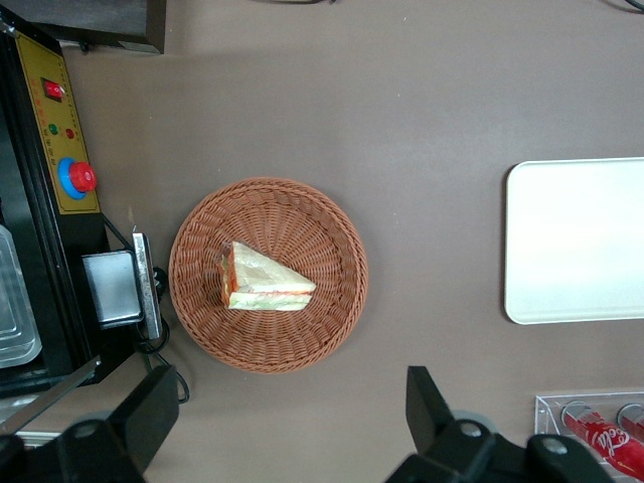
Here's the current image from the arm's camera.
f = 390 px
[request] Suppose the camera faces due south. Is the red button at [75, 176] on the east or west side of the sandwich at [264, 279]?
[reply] east
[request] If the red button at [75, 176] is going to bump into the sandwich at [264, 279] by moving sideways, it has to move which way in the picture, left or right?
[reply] right
